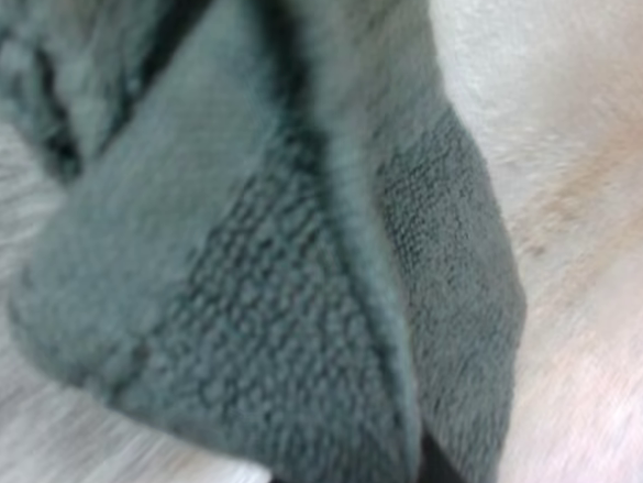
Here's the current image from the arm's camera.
lens-to-pixel (x=412, y=187) distance (mm) ... 141
pixel (x=602, y=155) ↔ pixel (x=412, y=187) distance (mm) ... 160
pixel (x=73, y=100) ↔ pixel (x=572, y=364) distance (mm) ... 236
sensor-to-pixel (x=507, y=132) distance (mm) ... 230
which farther pixel (x=400, y=121) or pixel (x=572, y=364) ... pixel (x=572, y=364)
